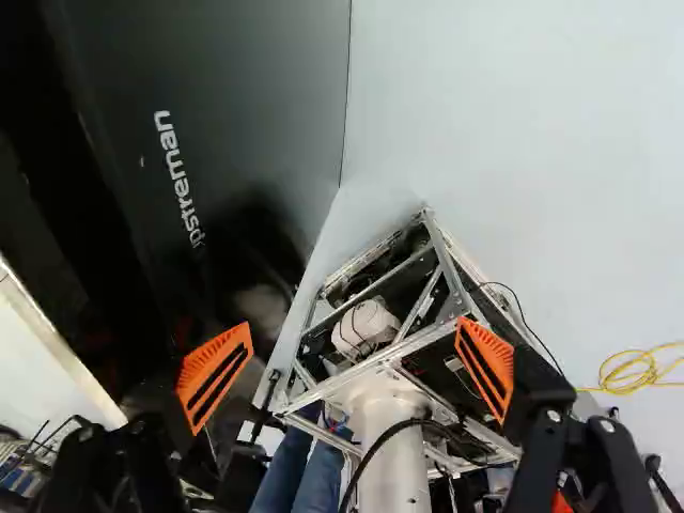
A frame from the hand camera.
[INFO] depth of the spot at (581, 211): 81.9 centimeters
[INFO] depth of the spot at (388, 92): 69.2 centimeters
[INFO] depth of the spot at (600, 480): 8.9 centimeters
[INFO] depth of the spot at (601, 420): 10.0 centimeters
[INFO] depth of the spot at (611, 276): 93.8 centimeters
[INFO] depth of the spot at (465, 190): 81.6 centimeters
